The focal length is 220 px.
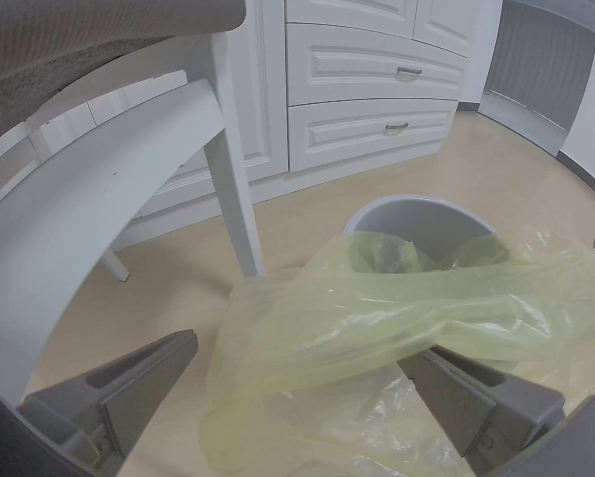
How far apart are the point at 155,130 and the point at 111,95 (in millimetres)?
388

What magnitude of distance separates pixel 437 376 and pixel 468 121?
212.6cm

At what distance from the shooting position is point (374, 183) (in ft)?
2.304

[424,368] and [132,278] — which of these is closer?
[424,368]

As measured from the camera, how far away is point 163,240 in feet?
1.750

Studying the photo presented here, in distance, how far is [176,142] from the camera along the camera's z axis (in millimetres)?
99

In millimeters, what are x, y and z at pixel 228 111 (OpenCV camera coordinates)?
(-51, -94, 144)

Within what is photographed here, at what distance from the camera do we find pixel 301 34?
0.345 meters

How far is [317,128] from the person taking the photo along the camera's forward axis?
0.531m

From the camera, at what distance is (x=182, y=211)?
1.713ft

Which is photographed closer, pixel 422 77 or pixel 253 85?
pixel 253 85

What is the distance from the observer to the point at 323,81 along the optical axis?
0.443m

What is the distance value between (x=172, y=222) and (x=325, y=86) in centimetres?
52.1

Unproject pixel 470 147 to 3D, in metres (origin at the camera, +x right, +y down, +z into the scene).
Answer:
(1.001, -0.509, 0.990)

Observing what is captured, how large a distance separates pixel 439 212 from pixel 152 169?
31.8cm

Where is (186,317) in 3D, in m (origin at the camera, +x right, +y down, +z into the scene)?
(-0.221, 0.160, 0.397)

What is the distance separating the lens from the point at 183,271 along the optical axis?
1.546 ft

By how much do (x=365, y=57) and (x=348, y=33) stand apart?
8.4 centimetres

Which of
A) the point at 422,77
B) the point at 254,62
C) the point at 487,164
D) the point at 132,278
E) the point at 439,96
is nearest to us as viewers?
the point at 254,62

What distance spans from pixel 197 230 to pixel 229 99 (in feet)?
1.574

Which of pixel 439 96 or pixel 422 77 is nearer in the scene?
pixel 422 77

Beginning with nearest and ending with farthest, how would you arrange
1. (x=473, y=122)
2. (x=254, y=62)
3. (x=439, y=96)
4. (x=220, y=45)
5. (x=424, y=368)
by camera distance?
(x=424, y=368), (x=220, y=45), (x=254, y=62), (x=439, y=96), (x=473, y=122)

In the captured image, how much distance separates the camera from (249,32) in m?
0.307
